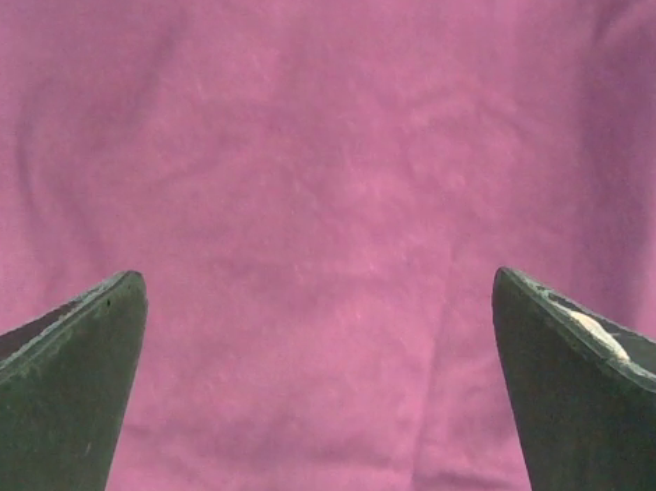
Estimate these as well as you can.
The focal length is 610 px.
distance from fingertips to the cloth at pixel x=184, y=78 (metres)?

around 0.171 metres

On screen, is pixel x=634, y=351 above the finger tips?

no

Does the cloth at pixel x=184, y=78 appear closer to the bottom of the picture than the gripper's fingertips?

no

